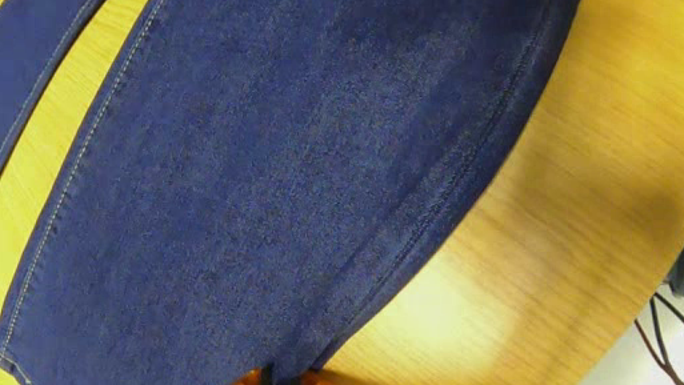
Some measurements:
Q1. Check if the spot at column 176, row 48 is closer to camera than the spot at column 298, row 89. Return a boolean.
A1. false

Q2. Tell me which of the spot at column 544, row 223 and the spot at column 194, row 171 is more distant from the lens. Reply in plain English.
A2. I'd go with the spot at column 194, row 171.

Q3. Does the camera see the spot at column 42, row 89 from a shorter distance than the spot at column 196, row 224? Return a boolean.
A3. false

Q4. How far away from the viewer does the spot at column 492, row 255 sit? I need it in centimeters. Reply in plain English.
A4. Roughly 12.5 centimetres from the viewpoint.

Q5. how far apart the spot at column 194, row 171 and the spot at column 196, row 224
I need it in centimeters. Reply in plain English.
A5. About 2.5 centimetres.

Q6. Find the distance between the spot at column 492, row 255 and the spot at column 42, row 89. I need it in centimeters. Reply in plain English.
A6. Roughly 28.7 centimetres.

